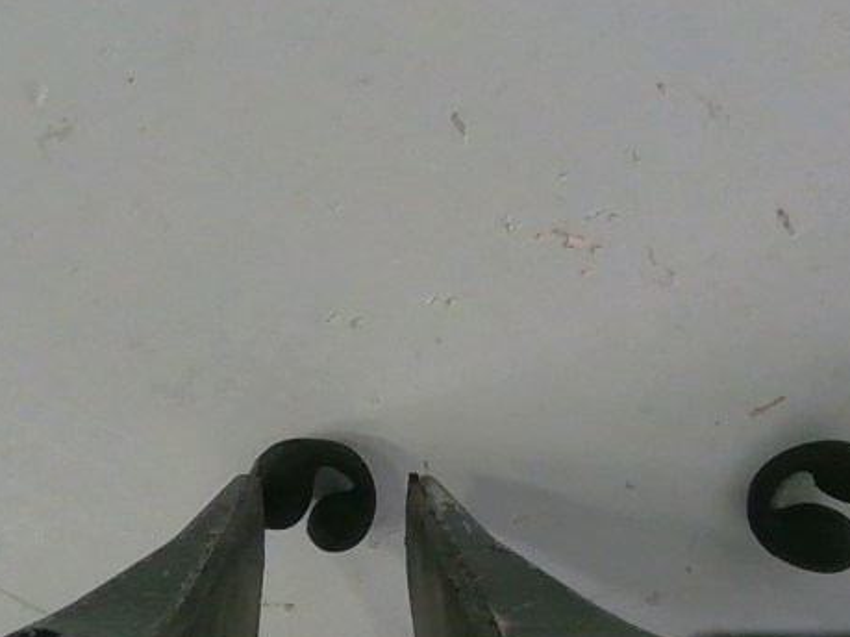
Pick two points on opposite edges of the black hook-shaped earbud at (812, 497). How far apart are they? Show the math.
True size ≈ 2.6 cm
Edge pixels: (789, 562), (832, 442)
Apparent size = √((832 − 789)² + (562 − 442)²) = 127 px
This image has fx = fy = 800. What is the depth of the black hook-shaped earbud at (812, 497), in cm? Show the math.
Depth = focal length × true size ÷ apparent size = 800 × 2.6 ÷ 127 = 16.4 cm
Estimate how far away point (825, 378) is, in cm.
15.6
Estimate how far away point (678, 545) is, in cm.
17.2
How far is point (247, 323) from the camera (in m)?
0.15
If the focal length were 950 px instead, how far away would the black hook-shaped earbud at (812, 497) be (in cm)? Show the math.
Depth = focal length × true size ÷ apparent size = 950 × 2.6 ÷ 127 = 19.4 cm
